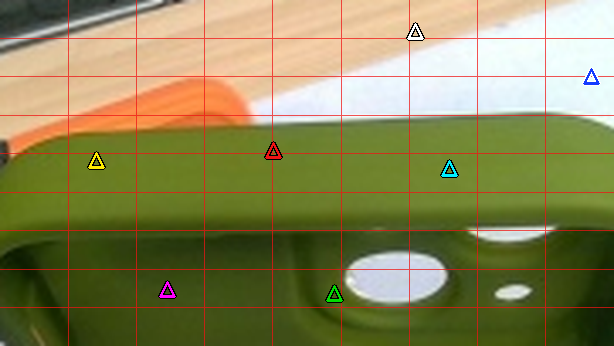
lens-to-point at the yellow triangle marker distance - 7.8 centimeters
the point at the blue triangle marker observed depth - 37.5 centimeters
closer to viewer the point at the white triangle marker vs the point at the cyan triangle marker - the point at the cyan triangle marker
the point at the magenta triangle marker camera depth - 8.8 centimeters
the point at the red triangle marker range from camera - 7.7 centimeters
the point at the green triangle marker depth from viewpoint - 9.1 centimeters
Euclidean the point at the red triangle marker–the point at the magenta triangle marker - 2.4 centimeters
